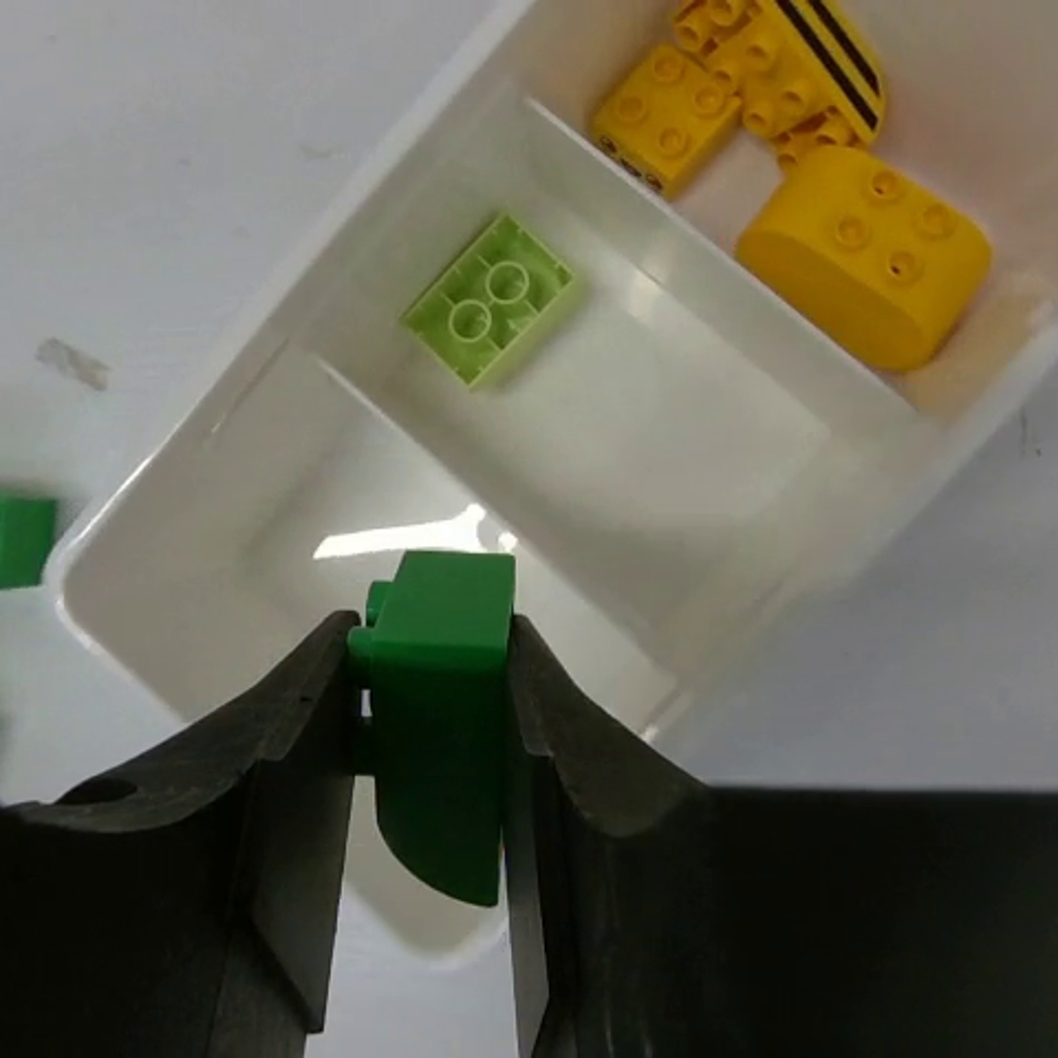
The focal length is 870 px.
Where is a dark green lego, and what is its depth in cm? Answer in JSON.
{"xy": [430, 644], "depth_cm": 12.3}
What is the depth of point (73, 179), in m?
0.313
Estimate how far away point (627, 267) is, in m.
0.279
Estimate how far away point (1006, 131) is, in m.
0.229
